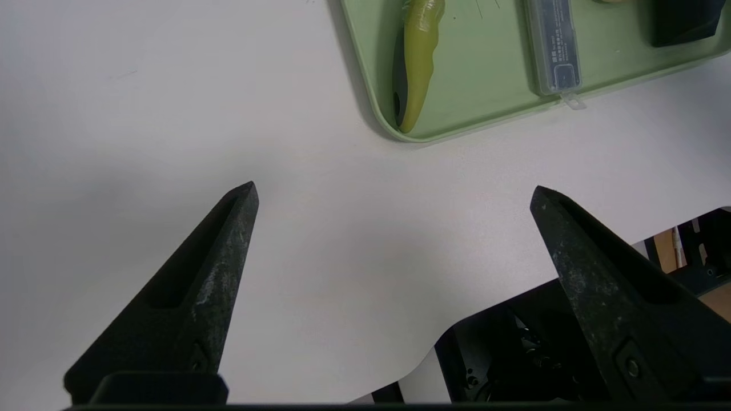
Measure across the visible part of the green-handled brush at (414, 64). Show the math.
True size: about 2.7 cm
Edges: (394, 61), (433, 68)
Size in pixels = sqrt((433 - 394)^2 + (68 - 61)^2) = 40 px
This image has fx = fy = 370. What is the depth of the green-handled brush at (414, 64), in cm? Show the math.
Depth = focal length * true size / size in pixels = 370 * 2.7 / 40 = 25.0 cm
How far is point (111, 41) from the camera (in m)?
0.23
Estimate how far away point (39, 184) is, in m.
0.22
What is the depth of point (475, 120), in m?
0.29
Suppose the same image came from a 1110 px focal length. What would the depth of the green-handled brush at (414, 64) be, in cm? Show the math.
Depth = focal length * true size / size in pixels = 1110 * 2.7 / 40 = 74.9 cm
